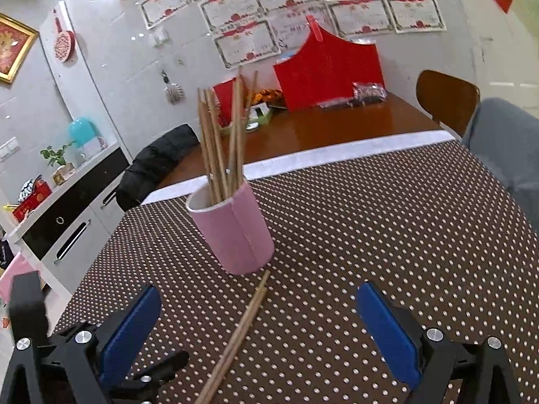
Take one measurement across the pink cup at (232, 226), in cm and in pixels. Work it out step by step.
Actual span ~ 7.6 cm
Edges: (205, 240), (261, 212)
Apparent span = sqrt((261 - 205)**2 + (240 - 212)**2) = 63 px
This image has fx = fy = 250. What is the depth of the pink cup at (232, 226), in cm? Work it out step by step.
Depth = focal length * actual span / apparent span = 250 * 7.6 / 63 = 30.2 cm
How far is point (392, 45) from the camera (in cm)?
78.4
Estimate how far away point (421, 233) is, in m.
0.259
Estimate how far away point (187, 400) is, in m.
0.196
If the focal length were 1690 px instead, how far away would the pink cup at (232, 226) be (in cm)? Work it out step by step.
Depth = focal length * actual span / apparent span = 1690 * 7.6 / 63 = 203.9 cm
